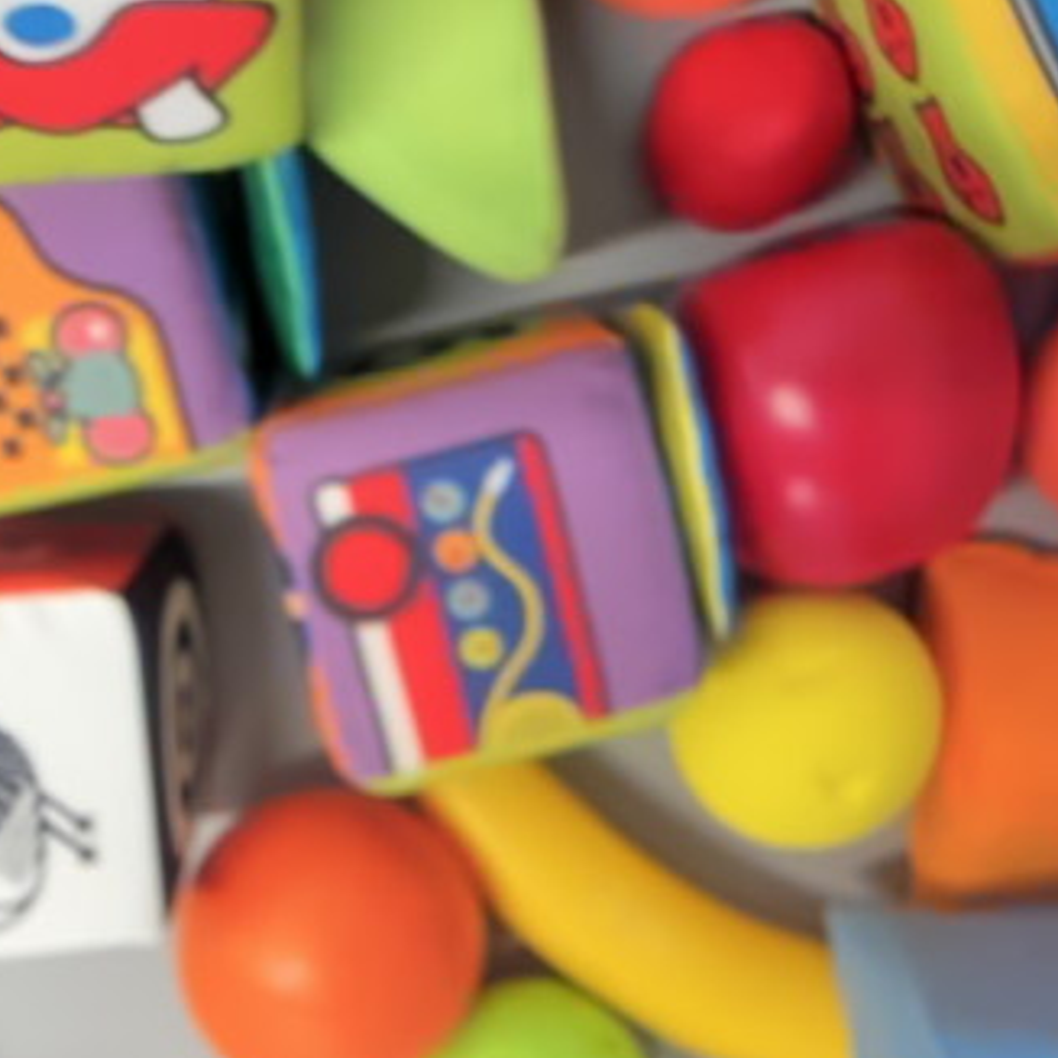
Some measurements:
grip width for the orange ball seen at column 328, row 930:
3 inches
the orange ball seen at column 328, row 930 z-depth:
14 inches
